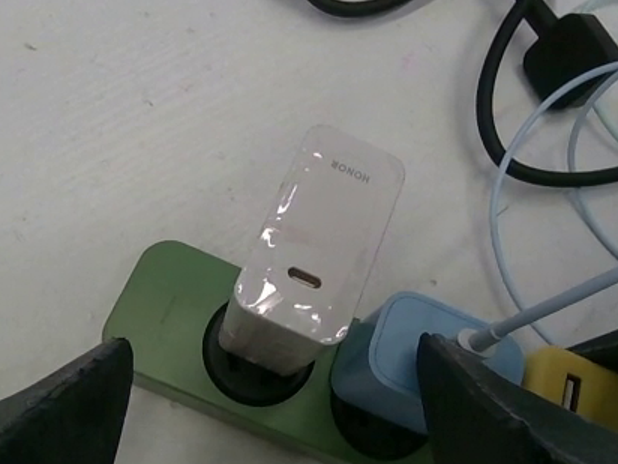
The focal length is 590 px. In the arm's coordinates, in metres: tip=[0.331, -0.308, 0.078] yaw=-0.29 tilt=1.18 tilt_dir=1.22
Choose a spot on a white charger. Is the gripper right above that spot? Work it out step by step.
White charger: pixel (300, 284)
Where the gripper would land: (275, 347)
Offset right in the picture ≈ 0.004 m
Offset up in the picture ≈ 0.013 m
Picture right, in the arm's axes = (cos(yaw), sin(yaw)) = (cos(-0.29), sin(-0.29)) = (0.958, -0.286)
Picture up, in the arm's axes = (-sin(yaw), cos(yaw)) = (0.286, 0.958)
Move = offset right × picture right + offset up × picture up = 0.004 × (0.958, -0.286) + 0.013 × (0.286, 0.958) = (0.008, 0.011) m
Target = tip + move = (0.331, -0.308) + (0.008, 0.011) = (0.339, -0.297) m
Length of the move = √(0.008² + 0.011²) = 0.014 m
Lined up (within 0.02 m)? 0.014 < 0.02, so yes
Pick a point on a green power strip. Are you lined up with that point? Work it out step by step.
Green power strip: pixel (180, 284)
Where the gripper would land: (275, 347)
Offset right in the picture ≈ -0.027 m
Offset up in the picture ≈ 0.027 m
Picture right, in the arm's axes = (cos(yaw), sin(yaw)) = (cos(-0.29), sin(-0.29)) = (0.958, -0.286)
Picture up, in the arm's axes = (-sin(yaw), cos(yaw)) = (0.286, 0.958)
Move = offset right × picture right + offset up × picture up = -0.027 × (0.958, -0.286) + 0.027 × (0.286, 0.958) = (-0.018, 0.034) m
Target = tip + move = (0.331, -0.308) + (-0.018, 0.034) = (0.313, -0.274) m
Length of the move = √((-0.018)² + 0.034²) = 0.038 m
Lined up (within 0.02 m)? 0.038 ≥ 0.02, so no
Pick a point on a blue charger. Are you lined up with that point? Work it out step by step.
Blue charger: pixel (374, 370)
Where the gripper would land: (275, 347)
Offset right in the picture ≈ 0.025 m
Offset up in the picture ≈ -0.005 m
Picture right, in the arm's axes = (cos(yaw), sin(yaw)) = (cos(-0.29), sin(-0.29)) = (0.958, -0.286)
Picture up, in the arm's axes = (-sin(yaw), cos(yaw)) = (0.286, 0.958)
Move = offset right × picture right + offset up × picture up = 0.025 × (0.958, -0.286) + (-0.005) × (0.286, 0.958) = (0.023, -0.012) m
Target = tip + move = (0.331, -0.308) + (0.023, -0.012) = (0.354, -0.320) m
Length of the move = √(0.023² + (-0.012)²) = 0.026 m
Lined up (within 0.02 m)? 0.026 ≥ 0.02, so no
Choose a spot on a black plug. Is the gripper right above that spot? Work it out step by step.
Black plug: pixel (576, 44)
Where the gripper would land: (275, 347)
Offset right in the picture ≈ 0.136 m
Offset up in the picture ≈ 0.145 m
Picture right, in the arm's axes = (cos(yaw), sin(yaw)) = (cos(-0.29), sin(-0.29)) = (0.958, -0.286)
Picture up, in the arm's axes = (-sin(yaw), cos(yaw)) = (0.286, 0.958)
Move = offset right × picture right + offset up × picture up = 0.136 × (0.958, -0.286) + 0.145 × (0.286, 0.958) = (0.172, 0.100) m
Target = tip + move = (0.331, -0.308) + (0.172, 0.100) = (0.503, -0.208) m
Length of the move = √(0.172² + 0.100²) = 0.199 m
Lined up (within 0.02 m)? 0.199 ≥ 0.02, so no
